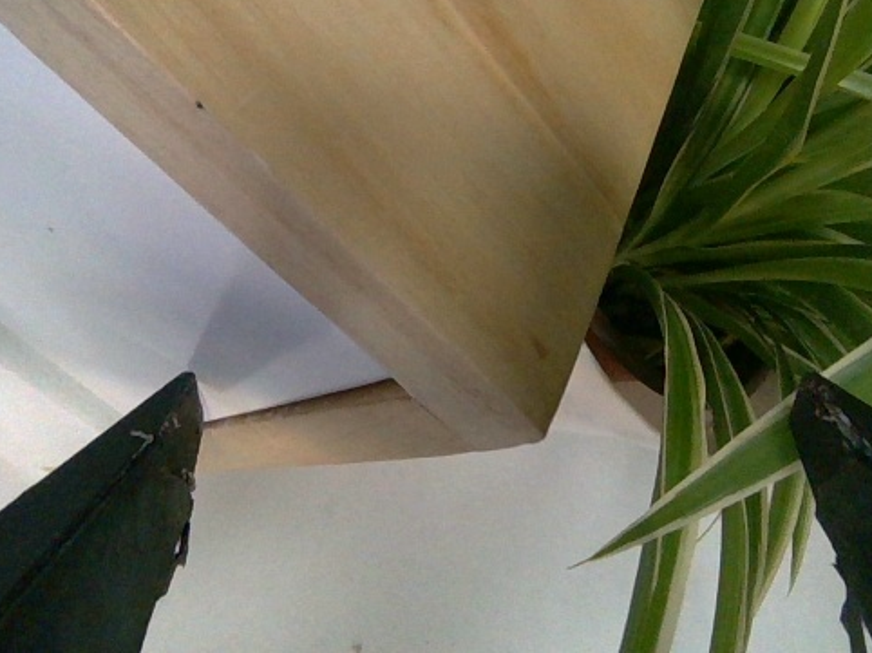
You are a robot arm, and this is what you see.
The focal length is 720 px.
How far does the hand have to reach forward to get level with the plant near 824,145? Report lengths in meters.
0.096 m
What's the lateral misalignment of the plant near 824,145 relative to the jaws? Report lengths in meters.
Right 0.095 m
